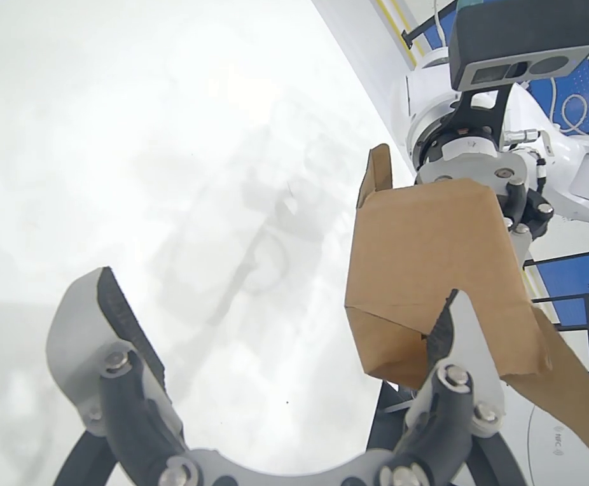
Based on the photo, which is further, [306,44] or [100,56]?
[306,44]

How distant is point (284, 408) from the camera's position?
0.316 meters

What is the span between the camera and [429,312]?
130mm

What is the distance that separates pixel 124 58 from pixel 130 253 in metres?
0.186

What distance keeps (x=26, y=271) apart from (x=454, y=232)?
0.886ft

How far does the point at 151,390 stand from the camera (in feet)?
0.254

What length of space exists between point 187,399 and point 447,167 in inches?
11.07

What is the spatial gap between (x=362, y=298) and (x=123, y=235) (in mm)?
206

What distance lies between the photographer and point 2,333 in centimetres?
17.9

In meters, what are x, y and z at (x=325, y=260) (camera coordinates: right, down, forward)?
(0.044, 0.025, 0.427)

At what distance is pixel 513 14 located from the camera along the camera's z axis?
14.8cm

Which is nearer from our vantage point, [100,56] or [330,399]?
[100,56]

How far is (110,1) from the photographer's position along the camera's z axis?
0.295 meters

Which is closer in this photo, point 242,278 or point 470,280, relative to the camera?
point 470,280

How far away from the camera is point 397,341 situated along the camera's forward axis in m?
0.151

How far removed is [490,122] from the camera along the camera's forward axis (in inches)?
9.68

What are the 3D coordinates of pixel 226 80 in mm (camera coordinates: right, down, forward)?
(-81, -191, 375)

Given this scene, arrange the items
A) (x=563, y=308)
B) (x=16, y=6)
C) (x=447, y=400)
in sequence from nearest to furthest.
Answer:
1. (x=447, y=400)
2. (x=16, y=6)
3. (x=563, y=308)

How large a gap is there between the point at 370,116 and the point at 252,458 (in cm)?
60.3

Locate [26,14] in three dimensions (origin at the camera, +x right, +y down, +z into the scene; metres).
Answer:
(-0.214, -0.184, 0.238)

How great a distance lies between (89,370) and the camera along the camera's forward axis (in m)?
0.073

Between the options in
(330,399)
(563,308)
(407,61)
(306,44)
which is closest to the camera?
(330,399)

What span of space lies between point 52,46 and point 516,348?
376 mm
